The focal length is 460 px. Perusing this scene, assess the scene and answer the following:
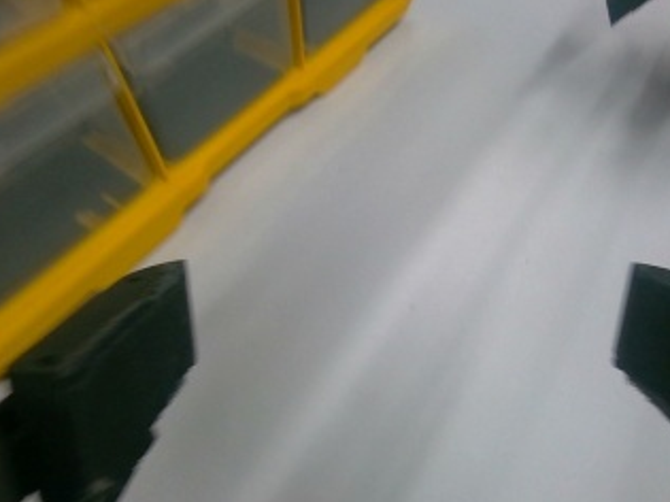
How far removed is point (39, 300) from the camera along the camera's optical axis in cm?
21.8

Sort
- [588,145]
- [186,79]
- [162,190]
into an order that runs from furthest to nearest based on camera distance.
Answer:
[588,145]
[162,190]
[186,79]

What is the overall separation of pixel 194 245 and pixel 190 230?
0.011m

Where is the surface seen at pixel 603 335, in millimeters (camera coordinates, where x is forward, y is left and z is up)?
(227, -137, -43)

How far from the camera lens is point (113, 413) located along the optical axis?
66 mm

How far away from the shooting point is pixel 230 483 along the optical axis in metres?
0.195

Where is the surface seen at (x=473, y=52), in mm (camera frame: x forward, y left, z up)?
(364, -112, 161)

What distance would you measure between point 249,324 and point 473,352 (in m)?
0.113

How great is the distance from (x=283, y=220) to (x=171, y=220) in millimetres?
62

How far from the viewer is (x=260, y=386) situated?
0.716 ft

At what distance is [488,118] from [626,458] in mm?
225

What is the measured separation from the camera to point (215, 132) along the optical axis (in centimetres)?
27.5

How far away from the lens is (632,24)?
384 mm

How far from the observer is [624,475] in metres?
0.191

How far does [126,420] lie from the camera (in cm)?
6.8

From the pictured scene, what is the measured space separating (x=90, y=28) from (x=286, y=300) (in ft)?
0.473

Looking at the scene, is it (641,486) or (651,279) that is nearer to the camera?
(651,279)

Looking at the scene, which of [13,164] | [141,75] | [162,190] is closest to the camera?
[13,164]

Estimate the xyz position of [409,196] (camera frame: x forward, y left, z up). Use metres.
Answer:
(0.281, -0.046, 0.033)

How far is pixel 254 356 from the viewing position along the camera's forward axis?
0.226m

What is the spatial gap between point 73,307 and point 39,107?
0.328 ft

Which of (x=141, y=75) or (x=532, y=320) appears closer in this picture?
(x=141, y=75)
